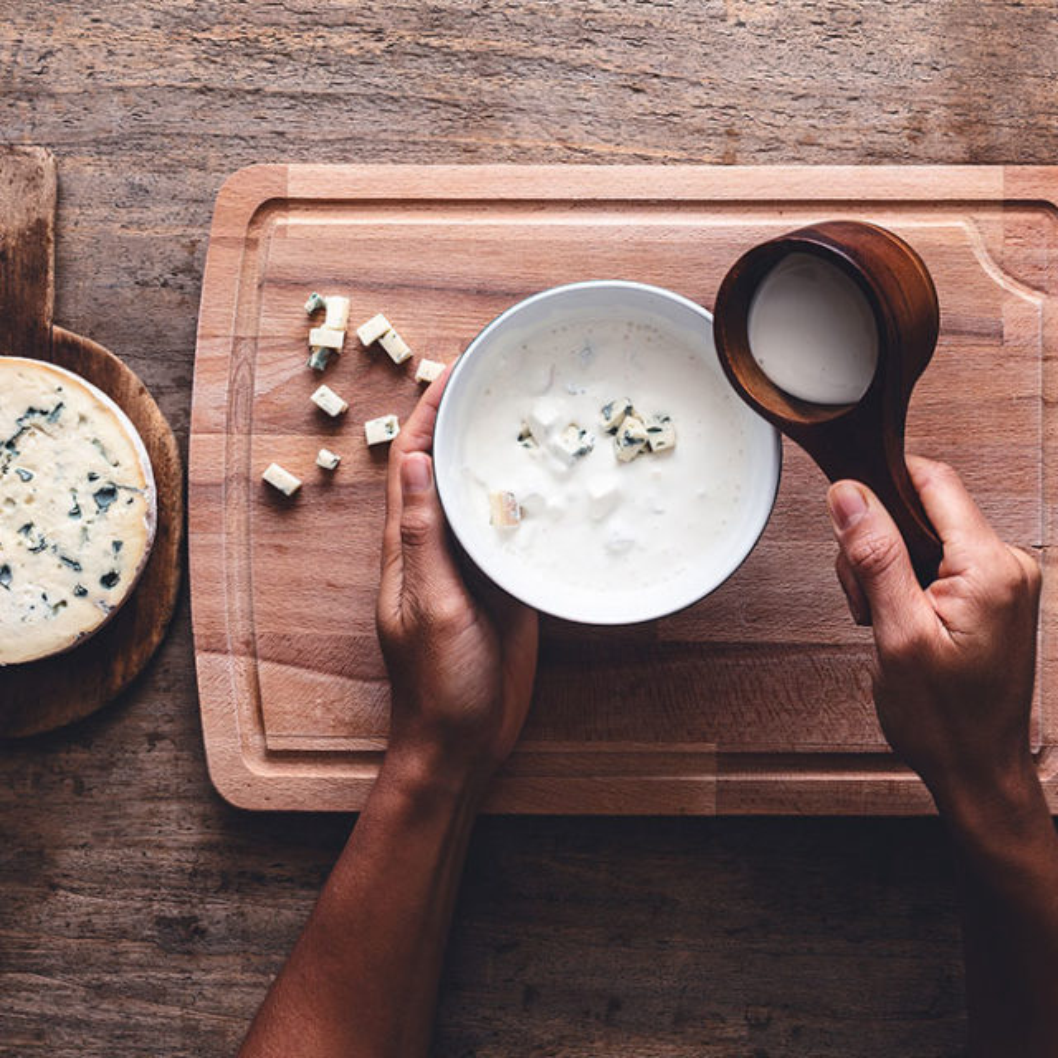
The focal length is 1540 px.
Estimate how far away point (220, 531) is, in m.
0.739
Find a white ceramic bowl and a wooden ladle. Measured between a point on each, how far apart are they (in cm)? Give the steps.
White ceramic bowl: at (523, 571), depth ~ 66.1 cm
Wooden ladle: at (891, 379), depth ~ 59.2 cm
Difference across the image ~ 16.1 cm
Depth difference = 66.1 - 59.2 = 6.9 cm
Straight-line distance = sqrt(difference across the image**2 + depth difference**2) = sqrt(16.1**2 + 6.9**2) = 17.5 cm
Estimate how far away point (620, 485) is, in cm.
65.4
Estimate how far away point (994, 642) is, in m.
0.642
